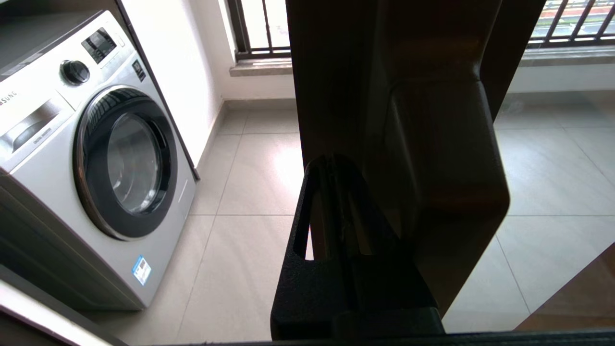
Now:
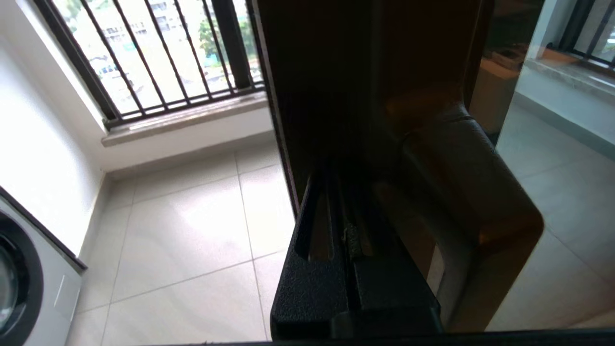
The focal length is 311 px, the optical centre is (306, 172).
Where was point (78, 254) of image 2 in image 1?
[196, 166]
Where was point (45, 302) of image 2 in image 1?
[174, 197]
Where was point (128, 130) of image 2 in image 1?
[253, 65]
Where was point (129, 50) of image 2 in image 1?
out of view
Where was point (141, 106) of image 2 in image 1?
[271, 44]
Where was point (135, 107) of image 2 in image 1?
[266, 45]
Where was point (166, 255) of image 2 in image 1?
[266, 187]
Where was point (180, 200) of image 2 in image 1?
[285, 142]
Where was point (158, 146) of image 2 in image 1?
[274, 86]
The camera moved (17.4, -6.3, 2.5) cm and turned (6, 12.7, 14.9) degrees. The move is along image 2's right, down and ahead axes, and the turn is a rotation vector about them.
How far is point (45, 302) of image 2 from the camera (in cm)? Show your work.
Match in image 1: (174, 197)
Lens distortion: small
Without the rotation = (174, 197) rotated by (-6, -12.7, -14.9) degrees = (97, 284)
Shift in x = 97 - 45 = 52 px
Pixels from centre = 97 - 306 = -209 px
Depth = (focal length * move right - pixels from centre * move ahead) / shift = (311 * 17.4 - (-209) * 2.5) / 52 = (5411.4 - (-522.5)) / 52 = 5933.9 / 52 = 114.1 cm
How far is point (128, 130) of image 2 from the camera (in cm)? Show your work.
Match in image 1: (253, 65)
Lens distortion: small
Without the rotation = (253, 65) rotated by (-6, -12.7, -14.9) degrees = (158, 121)
Shift in x = 158 - 128 = 30 px
Pixels from centre = 158 - 306 = -148 px
Depth = (focal length * move right - pixels from centre * move ahead) / shift = (311 * 17.4 - (-148) * 2.5) / 30 = (5411.4 - (-370)) / 30 = 5781.4 / 30 = 192.7 cm
